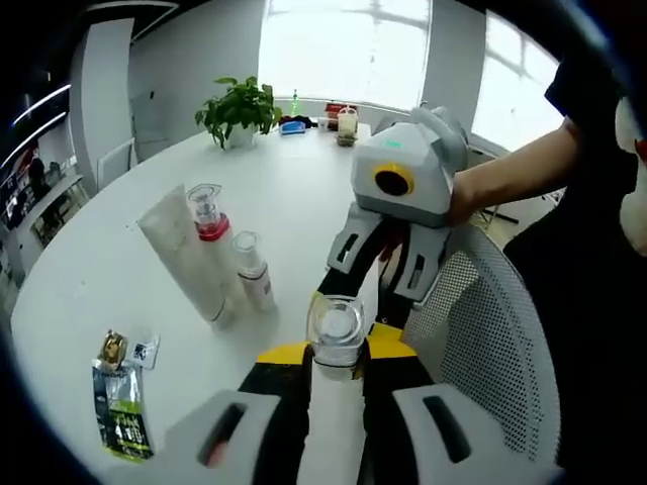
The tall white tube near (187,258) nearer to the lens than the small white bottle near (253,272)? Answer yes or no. Yes
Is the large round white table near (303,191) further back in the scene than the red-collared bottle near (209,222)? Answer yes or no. Yes
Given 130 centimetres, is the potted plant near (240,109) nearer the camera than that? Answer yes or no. Yes
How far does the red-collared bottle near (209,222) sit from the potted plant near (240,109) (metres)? 0.75
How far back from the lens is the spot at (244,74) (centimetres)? 174
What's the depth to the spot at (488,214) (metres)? 2.25
